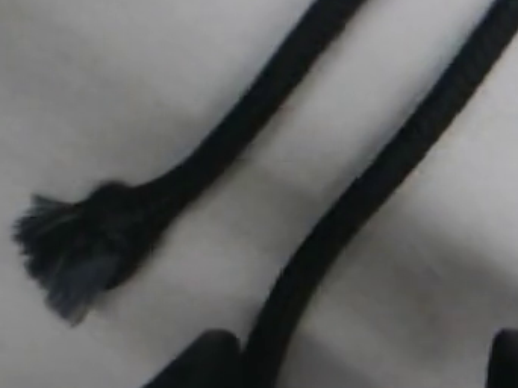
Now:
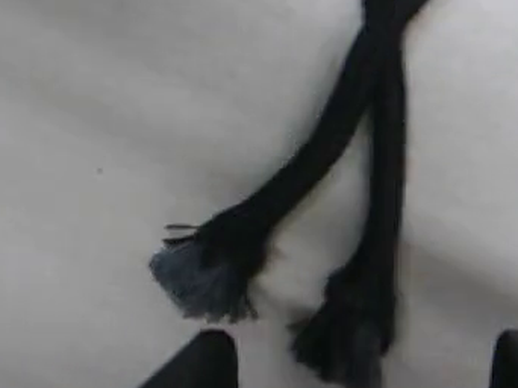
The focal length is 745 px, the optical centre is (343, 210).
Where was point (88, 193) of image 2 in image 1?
out of view
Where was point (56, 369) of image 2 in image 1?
out of view
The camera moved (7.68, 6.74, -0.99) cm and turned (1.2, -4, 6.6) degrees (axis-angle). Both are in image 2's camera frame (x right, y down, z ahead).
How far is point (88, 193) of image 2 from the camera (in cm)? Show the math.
Same point in image 1: out of view, so can't triangulate
Depth by eye ~ 15.9 cm
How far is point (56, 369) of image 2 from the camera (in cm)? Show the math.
Same point in image 1: out of view, so can't triangulate
Depth by eye ~ 16.6 cm
